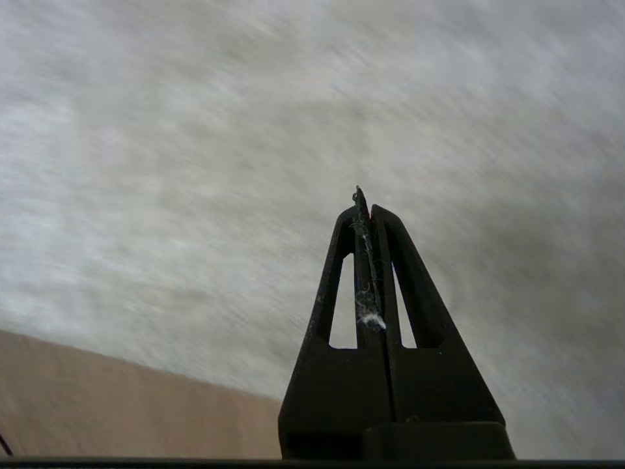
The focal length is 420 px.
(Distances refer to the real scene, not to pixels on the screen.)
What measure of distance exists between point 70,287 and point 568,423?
46.2cm

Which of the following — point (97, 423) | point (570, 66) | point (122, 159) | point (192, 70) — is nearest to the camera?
point (570, 66)

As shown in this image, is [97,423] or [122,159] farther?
[97,423]

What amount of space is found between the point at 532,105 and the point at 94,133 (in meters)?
0.304

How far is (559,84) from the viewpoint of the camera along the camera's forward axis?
0.214 meters

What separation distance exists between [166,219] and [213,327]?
0.352 ft

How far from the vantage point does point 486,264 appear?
10.66 inches

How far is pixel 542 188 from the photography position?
0.240 m

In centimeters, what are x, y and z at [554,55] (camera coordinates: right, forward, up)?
(12.4, 20.9, 9.3)

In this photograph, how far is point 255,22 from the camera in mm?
246

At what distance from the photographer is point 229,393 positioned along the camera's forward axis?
41.0 cm

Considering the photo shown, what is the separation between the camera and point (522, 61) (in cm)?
21.5

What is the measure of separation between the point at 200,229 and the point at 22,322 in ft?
0.988

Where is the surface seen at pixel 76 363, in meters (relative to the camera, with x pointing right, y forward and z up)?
(-0.269, 0.481, -0.147)

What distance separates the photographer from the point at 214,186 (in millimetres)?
311

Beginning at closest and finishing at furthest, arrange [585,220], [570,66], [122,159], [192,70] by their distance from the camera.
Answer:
[570,66]
[585,220]
[192,70]
[122,159]

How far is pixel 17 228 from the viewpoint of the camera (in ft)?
1.335

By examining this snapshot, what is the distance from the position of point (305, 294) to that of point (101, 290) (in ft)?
0.699

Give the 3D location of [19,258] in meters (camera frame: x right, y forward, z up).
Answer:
(-0.295, 0.427, -0.024)

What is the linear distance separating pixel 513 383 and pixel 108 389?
0.425 metres

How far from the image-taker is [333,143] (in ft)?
0.875

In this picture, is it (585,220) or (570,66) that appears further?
(585,220)

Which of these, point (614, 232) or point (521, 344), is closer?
point (614, 232)
